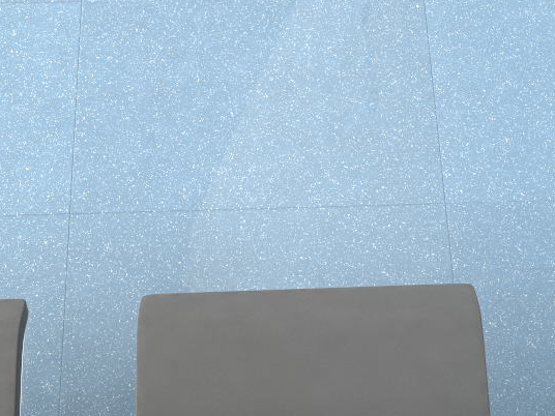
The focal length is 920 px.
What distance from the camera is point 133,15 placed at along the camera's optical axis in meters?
2.00

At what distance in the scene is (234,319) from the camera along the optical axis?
51.4 inches

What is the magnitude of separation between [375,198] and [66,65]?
2.29 feet

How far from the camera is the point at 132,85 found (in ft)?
6.34

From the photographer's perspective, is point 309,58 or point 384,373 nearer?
point 384,373

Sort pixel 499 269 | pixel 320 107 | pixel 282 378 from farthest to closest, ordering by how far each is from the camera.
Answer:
pixel 320 107, pixel 499 269, pixel 282 378

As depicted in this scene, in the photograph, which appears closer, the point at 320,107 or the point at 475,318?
the point at 475,318

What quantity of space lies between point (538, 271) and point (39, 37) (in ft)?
3.72

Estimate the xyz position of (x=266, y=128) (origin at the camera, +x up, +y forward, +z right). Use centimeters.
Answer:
(16, 189, -2)

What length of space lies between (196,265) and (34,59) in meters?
0.57

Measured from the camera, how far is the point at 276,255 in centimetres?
178

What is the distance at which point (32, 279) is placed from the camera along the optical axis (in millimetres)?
1765

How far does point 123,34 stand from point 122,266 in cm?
52

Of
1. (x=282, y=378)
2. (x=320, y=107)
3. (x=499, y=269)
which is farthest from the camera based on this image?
(x=320, y=107)

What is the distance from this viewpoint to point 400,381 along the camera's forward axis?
1.27m

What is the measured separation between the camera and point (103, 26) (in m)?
1.99

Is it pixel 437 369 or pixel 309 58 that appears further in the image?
pixel 309 58

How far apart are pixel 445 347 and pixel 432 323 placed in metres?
0.04

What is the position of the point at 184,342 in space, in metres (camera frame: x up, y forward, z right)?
(-0.19, 1.29, -0.13)

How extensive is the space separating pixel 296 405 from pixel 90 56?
1.00 meters

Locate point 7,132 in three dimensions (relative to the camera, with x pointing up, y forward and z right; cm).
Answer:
(15, 189, -54)

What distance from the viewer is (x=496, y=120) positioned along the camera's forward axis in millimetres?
1896

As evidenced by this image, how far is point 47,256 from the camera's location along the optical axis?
1785mm
